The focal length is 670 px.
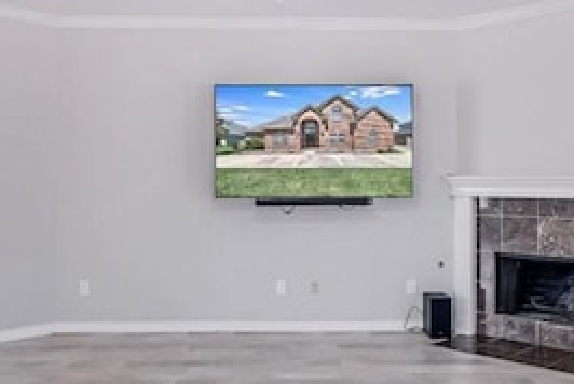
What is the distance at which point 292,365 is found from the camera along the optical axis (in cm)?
480

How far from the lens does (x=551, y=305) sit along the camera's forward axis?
542 centimetres

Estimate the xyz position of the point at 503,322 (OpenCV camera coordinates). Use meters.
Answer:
(1.81, 1.09, 5.50)

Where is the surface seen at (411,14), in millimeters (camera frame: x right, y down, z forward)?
(1045, -1488, 5563)

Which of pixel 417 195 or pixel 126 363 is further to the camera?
pixel 417 195

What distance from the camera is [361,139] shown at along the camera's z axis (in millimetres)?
5479

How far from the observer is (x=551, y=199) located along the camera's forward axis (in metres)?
5.20

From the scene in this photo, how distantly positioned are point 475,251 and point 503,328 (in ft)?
2.23

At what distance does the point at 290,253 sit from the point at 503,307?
6.10 ft

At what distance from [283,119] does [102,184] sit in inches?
66.4

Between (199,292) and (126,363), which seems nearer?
(126,363)

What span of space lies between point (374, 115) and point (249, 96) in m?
1.04

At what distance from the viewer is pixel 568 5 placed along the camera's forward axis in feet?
16.8

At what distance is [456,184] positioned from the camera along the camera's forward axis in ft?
18.6

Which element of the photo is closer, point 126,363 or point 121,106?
point 126,363

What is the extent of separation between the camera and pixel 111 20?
5.76m

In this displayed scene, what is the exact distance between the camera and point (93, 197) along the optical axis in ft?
19.1

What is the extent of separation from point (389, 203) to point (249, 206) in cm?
122

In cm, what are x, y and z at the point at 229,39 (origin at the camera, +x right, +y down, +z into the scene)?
(-49, -132, 580)

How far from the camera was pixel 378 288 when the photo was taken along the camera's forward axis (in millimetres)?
5800

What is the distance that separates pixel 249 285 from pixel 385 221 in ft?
4.32
